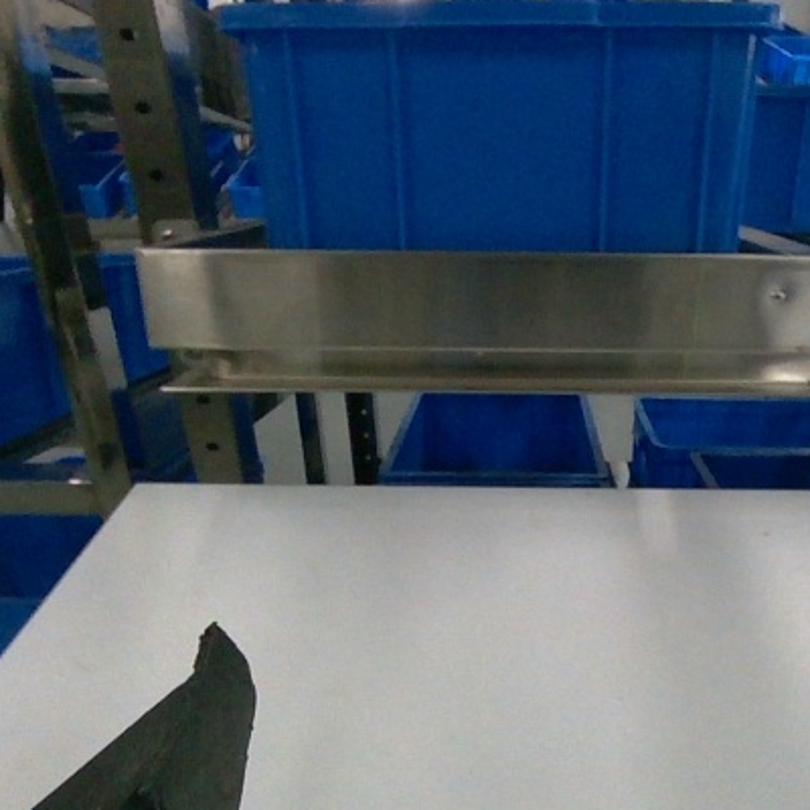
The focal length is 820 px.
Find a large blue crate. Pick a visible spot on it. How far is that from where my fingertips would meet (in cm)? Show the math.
Where the fingertips would meet: pixel (596, 678), depth ≈ 10.0 cm
Large blue crate: pixel (458, 122), depth ≈ 53.2 cm
Forward = object depth - fingertip depth = 53.2 - 10.0 = 43.2 cm
Right of the fingertips ≈ -5.3 cm
Down from the fingertips ≈ -26.7 cm
Total distance = √(forward² + right² + down²) = √(43.2² + (-5.3)² + (-26.7)²) = 51.1 cm
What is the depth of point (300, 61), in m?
0.52
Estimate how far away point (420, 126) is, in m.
0.53
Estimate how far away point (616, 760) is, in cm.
40.9
